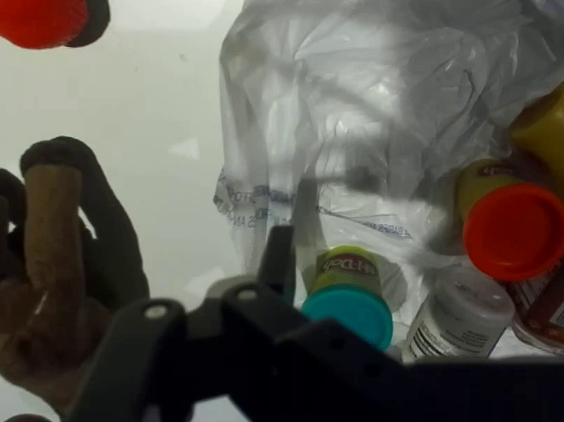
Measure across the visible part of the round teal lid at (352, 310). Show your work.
Real size ~ 4.7 cm
Edge pixels: (313, 293), (392, 328)
Size in the image = sqrt((392 - 313)**2 + (328 - 293)**2) = 86 px
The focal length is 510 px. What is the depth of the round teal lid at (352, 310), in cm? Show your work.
Distance = focal length * real size / size in the image = 510 * 4.7 / 86 = 27.9 cm
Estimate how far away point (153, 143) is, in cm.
29.3
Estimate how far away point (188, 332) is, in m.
0.109
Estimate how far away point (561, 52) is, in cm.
24.6
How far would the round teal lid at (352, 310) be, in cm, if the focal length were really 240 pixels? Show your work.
Distance = focal length * real size / size in the image = 240 * 4.7 / 86 = 13.1 cm
